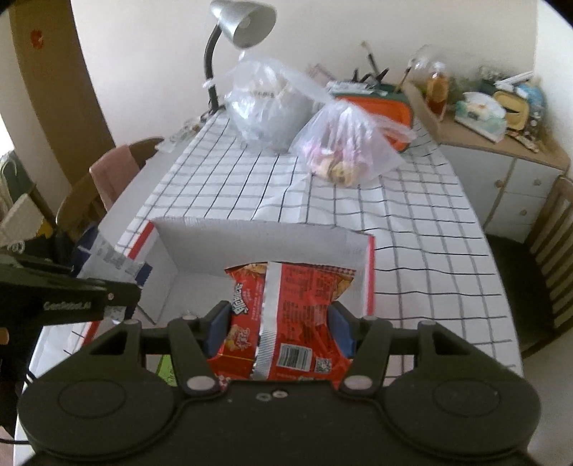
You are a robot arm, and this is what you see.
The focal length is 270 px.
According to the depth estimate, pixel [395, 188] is 46.8 centimeters from the camera.
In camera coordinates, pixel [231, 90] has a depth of 54.4 centimeters.
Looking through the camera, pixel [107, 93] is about 82.2 centimeters away.
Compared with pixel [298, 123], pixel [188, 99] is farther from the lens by 31.3 centimeters.
